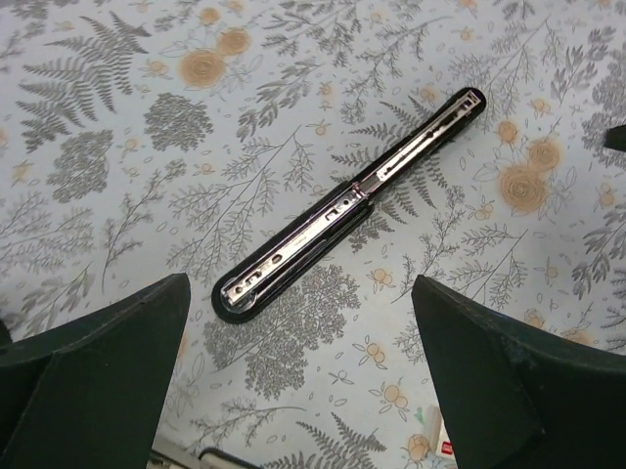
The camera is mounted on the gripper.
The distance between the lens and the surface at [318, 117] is 35.0 centimeters.
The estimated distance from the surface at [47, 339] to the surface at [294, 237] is 22.8 centimeters.
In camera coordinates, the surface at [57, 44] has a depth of 35.9 centimeters.
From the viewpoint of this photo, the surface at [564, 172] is 34.6 centimeters away.
